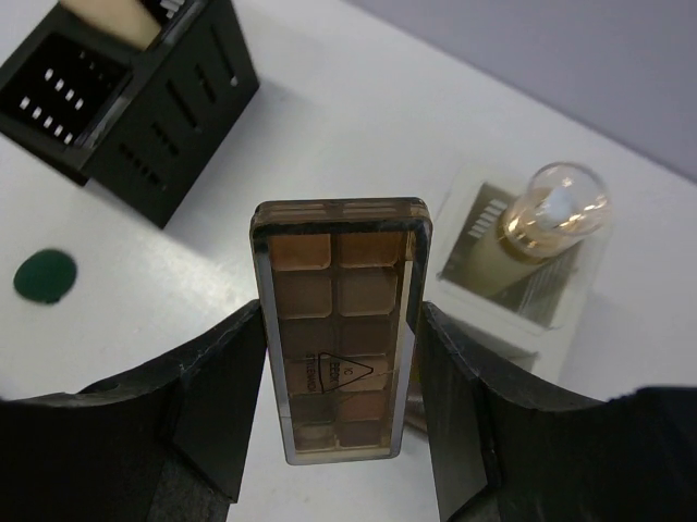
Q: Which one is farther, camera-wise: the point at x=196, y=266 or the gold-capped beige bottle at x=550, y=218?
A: The point at x=196, y=266
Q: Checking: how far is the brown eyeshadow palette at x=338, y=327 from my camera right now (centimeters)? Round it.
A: 14 centimeters
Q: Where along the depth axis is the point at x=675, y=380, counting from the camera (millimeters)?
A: 374 millimeters
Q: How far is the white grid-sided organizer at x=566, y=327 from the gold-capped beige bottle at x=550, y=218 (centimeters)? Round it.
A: 8 centimeters
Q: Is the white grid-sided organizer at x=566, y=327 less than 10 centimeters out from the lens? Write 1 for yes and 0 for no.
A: 0
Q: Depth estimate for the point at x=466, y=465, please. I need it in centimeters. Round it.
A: 8 centimeters
